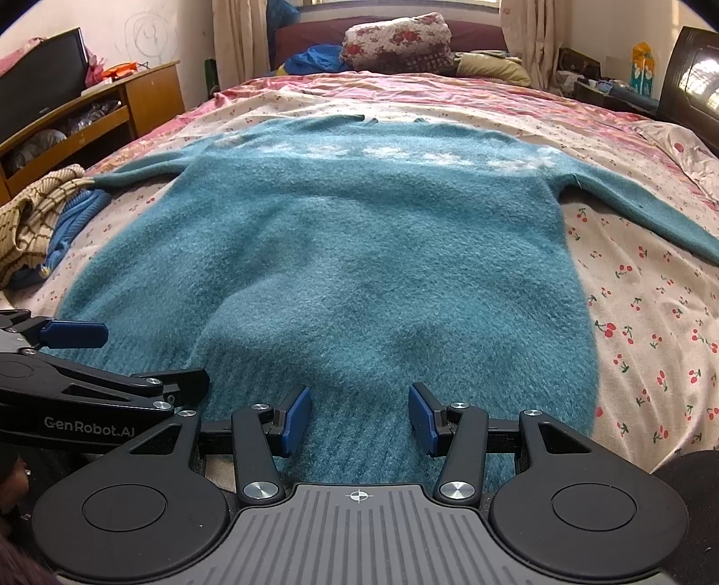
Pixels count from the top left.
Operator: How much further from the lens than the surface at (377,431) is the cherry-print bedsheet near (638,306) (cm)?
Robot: Roughly 6.0 cm.
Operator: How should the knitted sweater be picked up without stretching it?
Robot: Support it from underneath with both grippers, rather than pulling it by a sleeve or a single loop of yarn.
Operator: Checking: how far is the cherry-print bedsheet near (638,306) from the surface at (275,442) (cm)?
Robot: It's about 29.6 cm.
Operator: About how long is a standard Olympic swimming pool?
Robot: An Olympic swimming pool is 50 metres long.
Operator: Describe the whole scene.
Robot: A blue-green knitted sweater is spread out on a bed covered with patterned sheets, with pillows at the far end by a window. A wooden cabinet with a dark screen on it stands on the left. Black and grey gripper hardware with blue-tipped jaws fills the foreground.
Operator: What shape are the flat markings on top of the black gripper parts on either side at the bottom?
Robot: Round, like ovals from this angle
